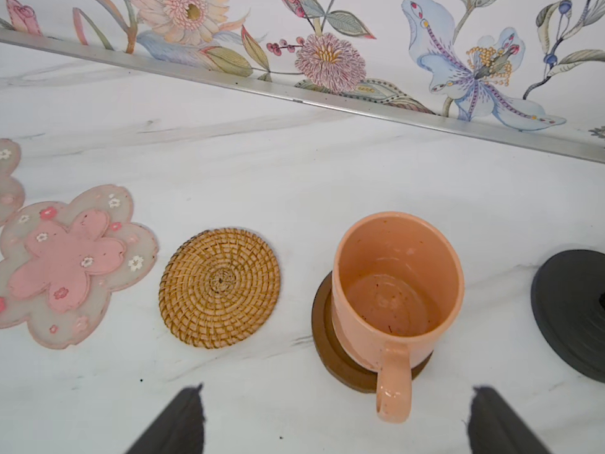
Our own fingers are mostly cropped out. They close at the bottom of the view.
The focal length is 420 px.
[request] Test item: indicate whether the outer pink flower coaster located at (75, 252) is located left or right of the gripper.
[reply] left
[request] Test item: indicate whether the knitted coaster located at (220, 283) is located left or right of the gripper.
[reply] left
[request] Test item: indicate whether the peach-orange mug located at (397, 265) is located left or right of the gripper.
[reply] right
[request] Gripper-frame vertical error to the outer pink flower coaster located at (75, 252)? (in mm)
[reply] down by 146mm
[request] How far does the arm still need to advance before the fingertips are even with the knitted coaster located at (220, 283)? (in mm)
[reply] about 238mm
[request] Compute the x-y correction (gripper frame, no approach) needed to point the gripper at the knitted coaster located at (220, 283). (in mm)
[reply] left by 109mm and down by 159mm
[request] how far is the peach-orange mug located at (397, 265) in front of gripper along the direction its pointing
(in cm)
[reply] about 22.5cm
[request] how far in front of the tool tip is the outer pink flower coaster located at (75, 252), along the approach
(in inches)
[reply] about 10.3in
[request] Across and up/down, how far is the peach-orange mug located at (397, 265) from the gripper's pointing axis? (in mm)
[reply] right by 50mm and down by 129mm
